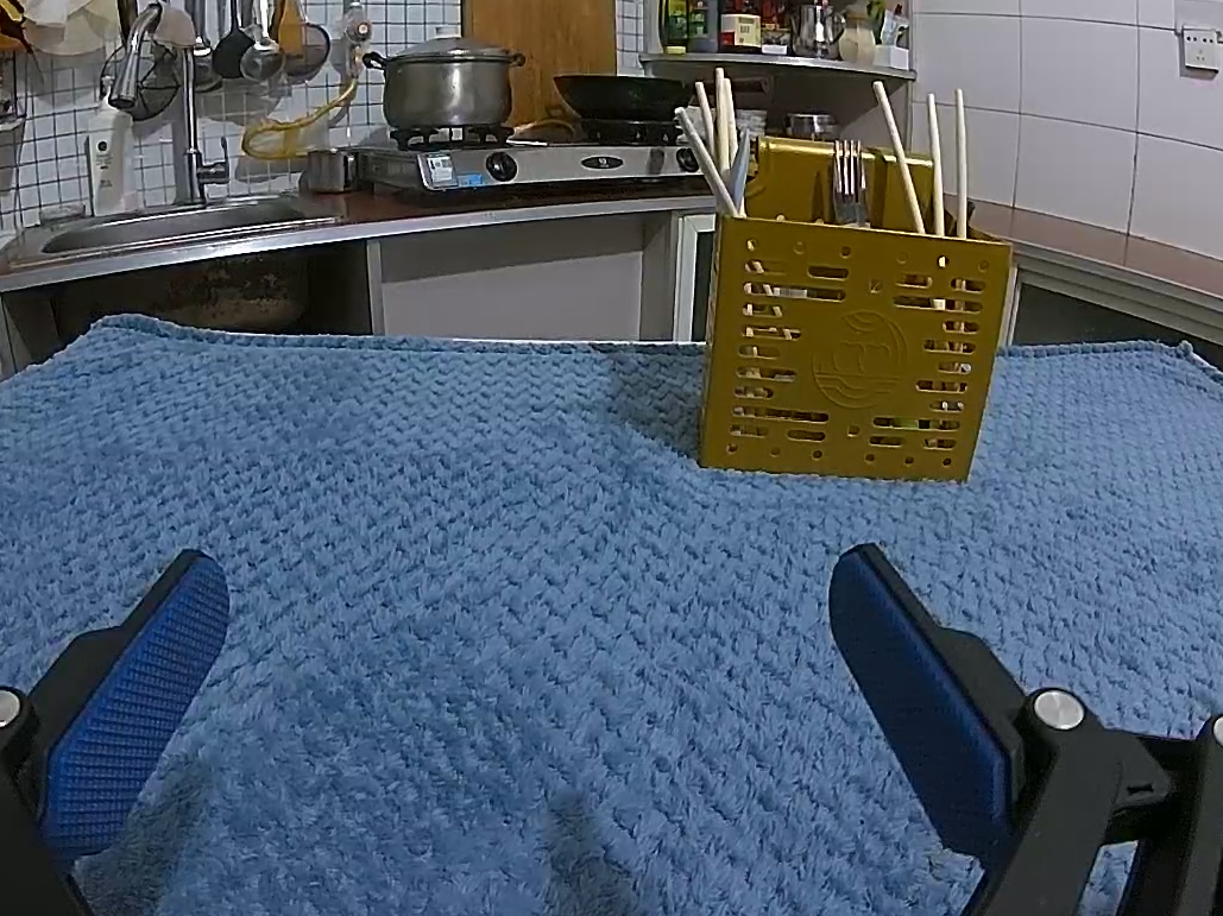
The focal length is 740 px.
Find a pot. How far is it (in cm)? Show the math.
Position in the image: (447, 81)
Opposite edges: (383, 94), (509, 78)
Apparent span = sqrt((509 - 383)^2 + (94 - 78)^2) = 127 px
Physical span: about 23.6 cm
Distance from the camera = focal length * physical span / apparent span = 740 * 23.6 / 127 = 137.5 cm
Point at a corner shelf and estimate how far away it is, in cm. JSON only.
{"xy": [775, 10], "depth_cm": 177.0}
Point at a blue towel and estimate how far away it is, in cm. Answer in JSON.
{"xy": [430, 522], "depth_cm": 31.9}
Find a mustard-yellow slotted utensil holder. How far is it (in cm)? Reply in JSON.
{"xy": [852, 360], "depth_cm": 33.5}
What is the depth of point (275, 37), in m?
1.354
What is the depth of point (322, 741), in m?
0.197
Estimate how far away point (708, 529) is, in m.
0.311
